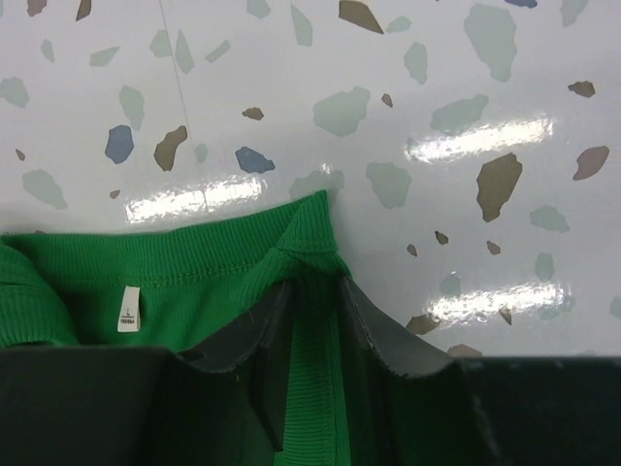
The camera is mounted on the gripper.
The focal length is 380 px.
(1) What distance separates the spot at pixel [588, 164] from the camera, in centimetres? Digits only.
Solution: 13.4
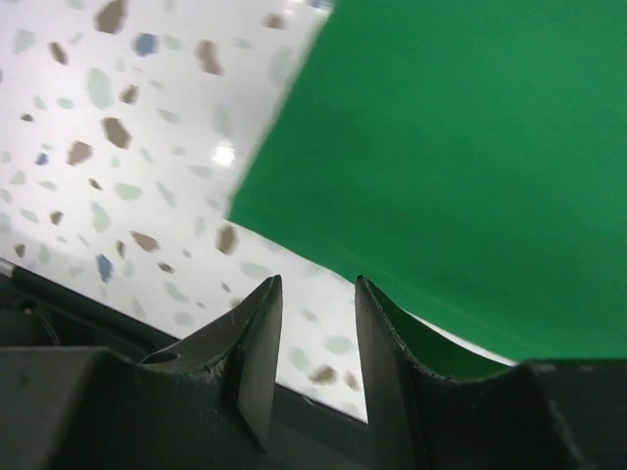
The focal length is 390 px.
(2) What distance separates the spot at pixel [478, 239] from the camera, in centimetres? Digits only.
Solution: 20.8
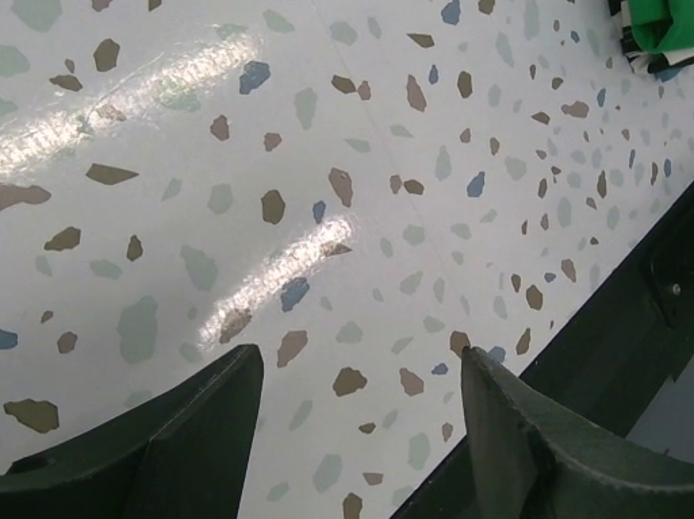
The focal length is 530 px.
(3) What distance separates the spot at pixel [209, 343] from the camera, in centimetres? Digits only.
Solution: 23.9
